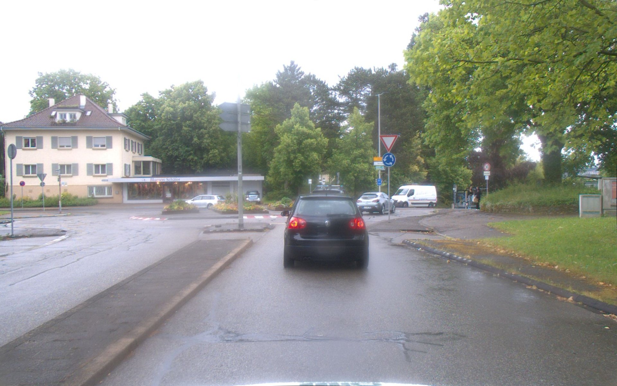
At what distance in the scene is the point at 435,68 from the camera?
1311 cm

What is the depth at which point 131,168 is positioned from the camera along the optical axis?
69.0 m

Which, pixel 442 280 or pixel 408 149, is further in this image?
pixel 408 149

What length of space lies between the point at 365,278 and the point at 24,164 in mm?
64985

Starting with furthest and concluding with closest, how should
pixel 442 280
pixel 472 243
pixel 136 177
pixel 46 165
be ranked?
pixel 136 177, pixel 46 165, pixel 472 243, pixel 442 280

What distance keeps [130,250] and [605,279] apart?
1154 cm

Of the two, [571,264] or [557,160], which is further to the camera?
[557,160]

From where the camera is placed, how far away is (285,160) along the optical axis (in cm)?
5729

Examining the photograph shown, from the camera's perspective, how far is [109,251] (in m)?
14.2

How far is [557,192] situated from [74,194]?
5610 cm

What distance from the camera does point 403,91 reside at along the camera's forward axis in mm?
70628

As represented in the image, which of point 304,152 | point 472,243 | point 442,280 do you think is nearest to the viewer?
point 442,280

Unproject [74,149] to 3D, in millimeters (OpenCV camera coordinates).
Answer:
(-29373, -4774, 63800)

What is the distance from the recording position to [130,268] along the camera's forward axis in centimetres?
1052

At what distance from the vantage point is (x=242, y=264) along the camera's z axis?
1083 cm

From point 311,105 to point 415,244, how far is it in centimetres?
5716

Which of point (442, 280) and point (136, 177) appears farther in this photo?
point (136, 177)

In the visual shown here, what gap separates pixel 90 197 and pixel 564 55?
202ft

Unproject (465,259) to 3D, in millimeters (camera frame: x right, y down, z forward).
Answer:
(3380, 1461, 11526)

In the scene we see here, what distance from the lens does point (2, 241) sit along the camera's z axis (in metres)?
19.8

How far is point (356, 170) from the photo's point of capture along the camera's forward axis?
60.0 m

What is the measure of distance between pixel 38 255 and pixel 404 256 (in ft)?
31.6

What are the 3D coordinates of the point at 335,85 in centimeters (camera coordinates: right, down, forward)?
(334, -1466, 7680)
